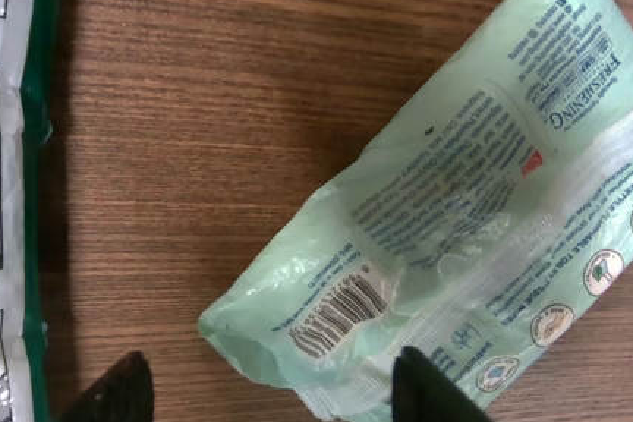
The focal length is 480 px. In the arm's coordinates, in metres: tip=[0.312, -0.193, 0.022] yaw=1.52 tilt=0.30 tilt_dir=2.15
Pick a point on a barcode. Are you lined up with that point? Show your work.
Barcode: at (352, 305)
Where the gripper would land: (252, 336)
Gap right in the picture ≈ 0.024 m
Gap up in the picture ≈ 0.006 m
Picture right, in the arm's axes = (cos(yaw), sin(yaw)) = (cos(1.52), sin(1.52)) = (0.051, 0.999)
Picture up, in the arm's axes = (-sin(yaw), cos(yaw)) = (-0.999, 0.051)
Move = gap right × picture right + gap up × picture up = 0.024 × (0.051, 0.999) + 0.006 × (-0.999, 0.051) = (-0.005, 0.024) m
Target = tip + move = (0.312, -0.193) + (-0.005, 0.024) = (0.307, -0.169) m
Distance to move = √((-0.005)² + 0.024²) = 0.025 m
Lined up (within 0.02 m)? 0.025 ≥ 0.02, so no
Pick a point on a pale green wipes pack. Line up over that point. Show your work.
Pale green wipes pack: at (456, 246)
Where the gripper would land: (252, 336)
Gap right in the picture ≈ 0.048 m
Gap up in the picture ≈ 0.019 m
Picture right, in the arm's axes = (cos(yaw), sin(yaw)) = (cos(1.52), sin(1.52)) = (0.051, 0.999)
Picture up, in the arm's axes = (-sin(yaw), cos(yaw)) = (-0.999, 0.051)
Move = gap right × picture right + gap up × picture up = 0.048 × (0.051, 0.999) + 0.019 × (-0.999, 0.051) = (-0.017, 0.049) m
Target = tip + move = (0.312, -0.193) + (-0.017, 0.049) = (0.295, -0.144) m
Distance to move = √((-0.017)² + 0.049²) = 0.052 m
Lined up already (within 0.02 m)? 0.052 ≥ 0.02, so no
